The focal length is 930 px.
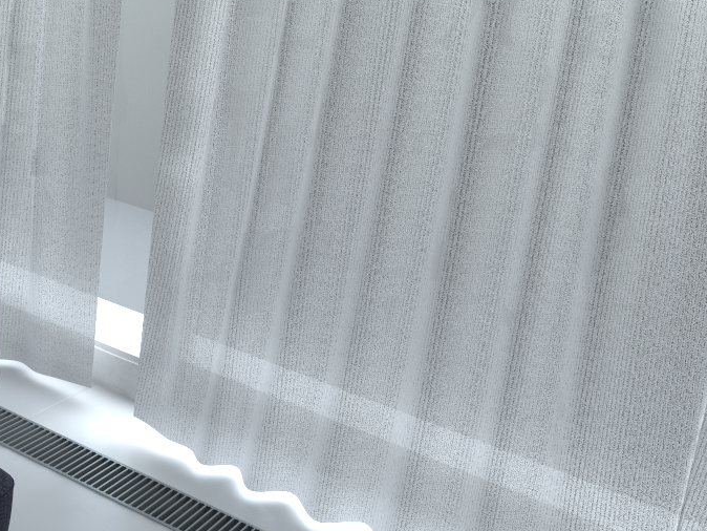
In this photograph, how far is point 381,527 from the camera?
74.3 inches

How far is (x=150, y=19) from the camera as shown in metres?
2.04

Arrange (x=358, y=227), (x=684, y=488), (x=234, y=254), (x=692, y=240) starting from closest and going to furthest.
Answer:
(x=692, y=240) < (x=684, y=488) < (x=358, y=227) < (x=234, y=254)

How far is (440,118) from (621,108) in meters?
0.34

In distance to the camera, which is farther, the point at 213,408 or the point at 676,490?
the point at 213,408

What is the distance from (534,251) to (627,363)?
239mm

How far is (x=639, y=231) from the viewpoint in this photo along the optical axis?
154 centimetres

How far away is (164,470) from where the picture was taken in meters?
2.02

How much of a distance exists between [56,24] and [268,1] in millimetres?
572

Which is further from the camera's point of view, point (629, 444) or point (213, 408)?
point (213, 408)

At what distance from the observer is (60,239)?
2167 millimetres

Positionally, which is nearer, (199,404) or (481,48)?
(481,48)

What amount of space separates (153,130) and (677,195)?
1165 millimetres

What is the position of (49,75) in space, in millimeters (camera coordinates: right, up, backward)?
(-689, 428, -2038)

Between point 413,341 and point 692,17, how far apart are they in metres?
0.76

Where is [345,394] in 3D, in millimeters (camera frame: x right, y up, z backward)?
(-16, -243, -1828)

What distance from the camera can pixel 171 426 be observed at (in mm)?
2065

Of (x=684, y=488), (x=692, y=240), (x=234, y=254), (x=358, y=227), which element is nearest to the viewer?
(x=692, y=240)

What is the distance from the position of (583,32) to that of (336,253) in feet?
2.06

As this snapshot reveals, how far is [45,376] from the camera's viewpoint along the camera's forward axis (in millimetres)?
2312

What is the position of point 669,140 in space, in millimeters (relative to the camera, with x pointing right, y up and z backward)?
(510, 203, -1505)

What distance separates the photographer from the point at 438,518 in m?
1.84

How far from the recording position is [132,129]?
213 centimetres
